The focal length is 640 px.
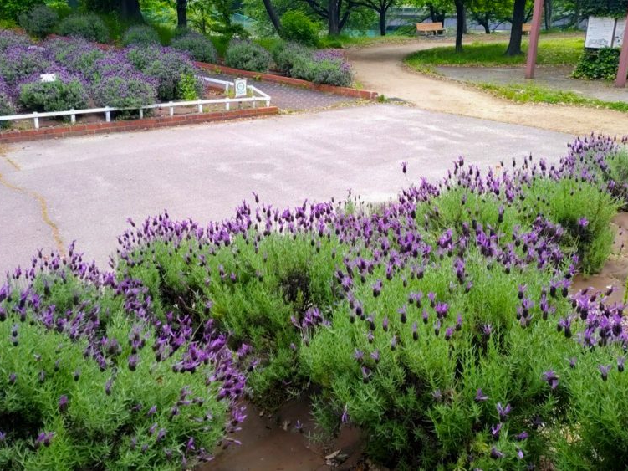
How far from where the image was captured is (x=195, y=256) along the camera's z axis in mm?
4293

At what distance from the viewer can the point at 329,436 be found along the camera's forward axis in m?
3.13

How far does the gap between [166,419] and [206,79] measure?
16.4 m

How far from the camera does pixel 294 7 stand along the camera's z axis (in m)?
43.4

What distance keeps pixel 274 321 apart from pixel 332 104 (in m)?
12.9

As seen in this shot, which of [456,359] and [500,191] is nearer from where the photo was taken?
[456,359]

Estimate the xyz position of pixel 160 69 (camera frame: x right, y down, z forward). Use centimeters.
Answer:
(-371, -403, 1562)

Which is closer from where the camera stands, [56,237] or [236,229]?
[236,229]

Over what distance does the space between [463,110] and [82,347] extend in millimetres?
13447

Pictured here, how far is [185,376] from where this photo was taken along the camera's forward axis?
9.53ft

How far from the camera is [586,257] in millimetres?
5309

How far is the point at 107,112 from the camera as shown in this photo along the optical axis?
13.2 metres

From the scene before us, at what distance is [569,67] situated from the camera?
24.3 metres

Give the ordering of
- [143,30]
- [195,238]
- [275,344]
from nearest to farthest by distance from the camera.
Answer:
[275,344] → [195,238] → [143,30]

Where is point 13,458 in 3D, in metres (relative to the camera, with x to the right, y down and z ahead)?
(-1.18, 0.88, 2.55)

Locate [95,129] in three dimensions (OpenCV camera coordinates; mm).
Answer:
(-4343, -2114, 12850)

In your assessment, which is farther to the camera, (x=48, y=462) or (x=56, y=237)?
(x=56, y=237)

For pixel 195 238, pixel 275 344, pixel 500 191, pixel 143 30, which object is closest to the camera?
pixel 275 344

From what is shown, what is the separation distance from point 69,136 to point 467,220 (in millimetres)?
9750

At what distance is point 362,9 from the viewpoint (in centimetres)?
4916

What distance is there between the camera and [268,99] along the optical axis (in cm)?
1506

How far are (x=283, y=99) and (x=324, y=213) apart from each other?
12166mm

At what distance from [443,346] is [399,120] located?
38.0 feet
